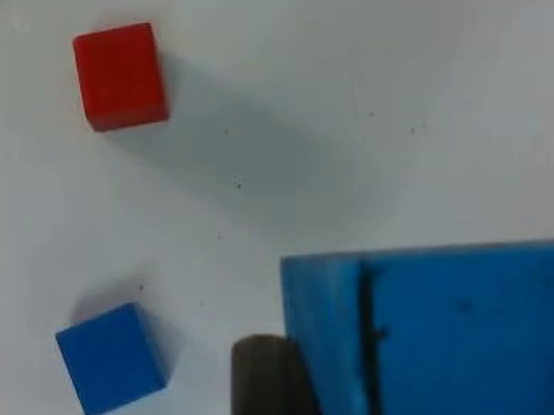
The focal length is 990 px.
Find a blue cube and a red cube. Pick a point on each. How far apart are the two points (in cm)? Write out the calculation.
Blue cube: at (110, 358), depth ≈ 32.8 cm
Red cube: at (118, 72), depth ≈ 34.8 cm
Difference across the image ≈ 9.6 cm
Depth difference = 34.8 − 32.8 = 2.0 cm
Total distance = √(difference across the image² + depth difference²) = √(9.6² + 2.0²) = 9.8 cm
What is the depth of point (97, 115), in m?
0.345
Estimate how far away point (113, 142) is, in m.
0.372
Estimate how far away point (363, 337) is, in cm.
8.7
